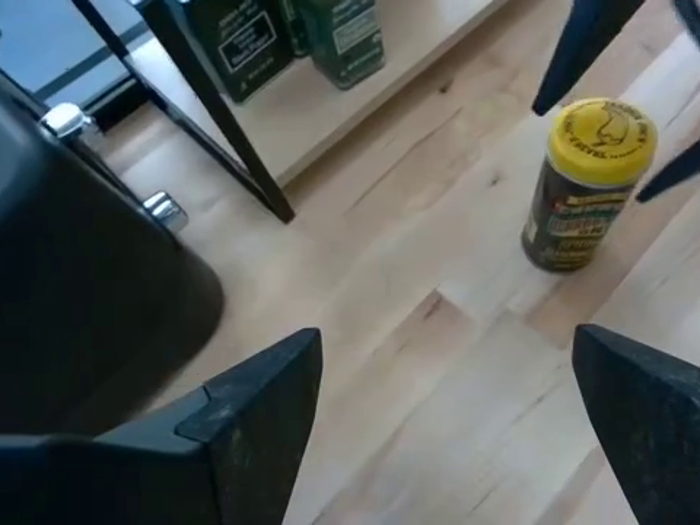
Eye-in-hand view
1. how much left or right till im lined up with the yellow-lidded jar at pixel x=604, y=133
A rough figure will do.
right 9 cm
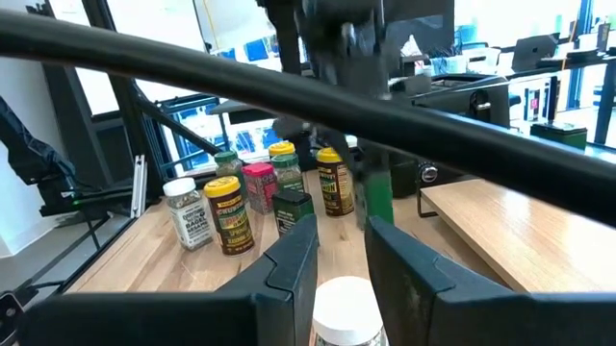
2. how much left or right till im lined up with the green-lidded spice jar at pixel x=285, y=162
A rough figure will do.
left 6 cm
